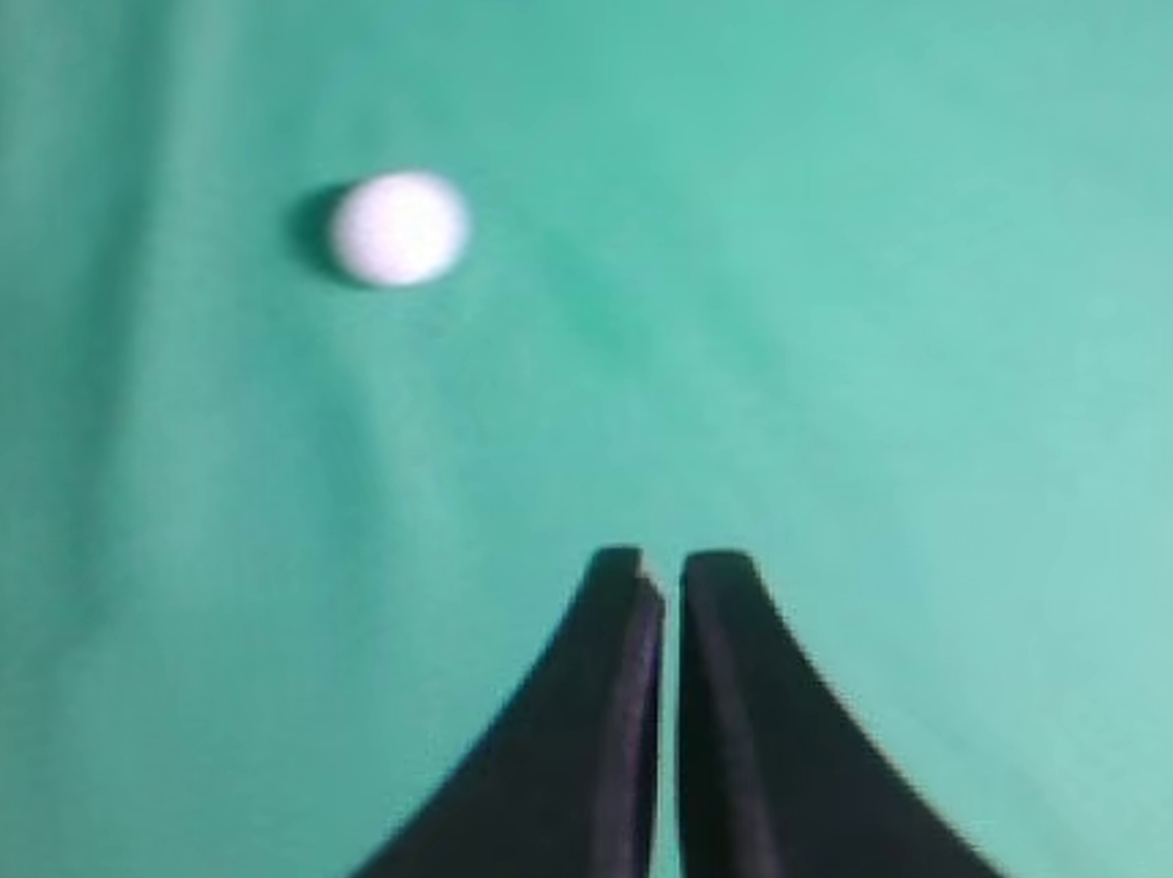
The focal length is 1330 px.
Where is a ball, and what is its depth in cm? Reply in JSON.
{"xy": [402, 224], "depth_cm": 46.9}
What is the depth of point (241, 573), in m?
0.454
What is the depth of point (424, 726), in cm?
42.8
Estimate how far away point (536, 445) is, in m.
0.470
